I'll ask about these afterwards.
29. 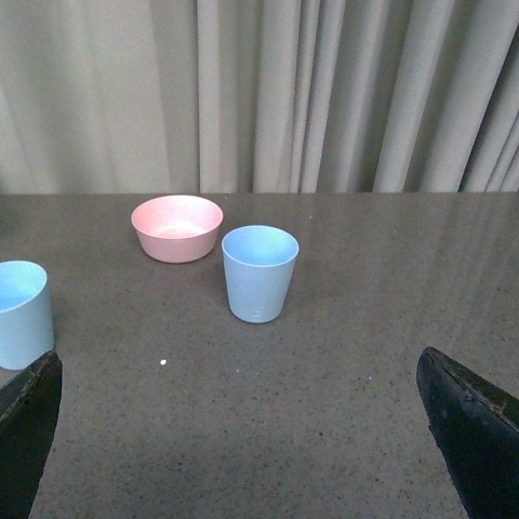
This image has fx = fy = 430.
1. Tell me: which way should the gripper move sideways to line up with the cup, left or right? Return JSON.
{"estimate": "left"}
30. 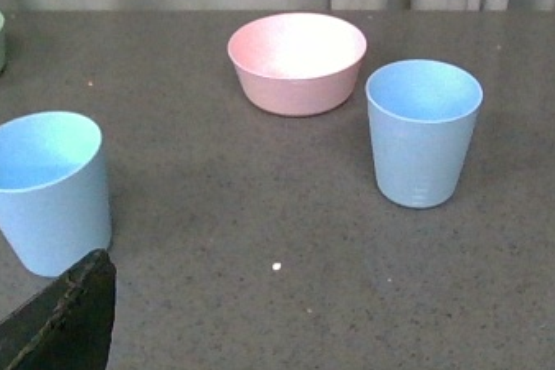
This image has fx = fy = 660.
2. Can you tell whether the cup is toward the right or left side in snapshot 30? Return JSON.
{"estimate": "left"}
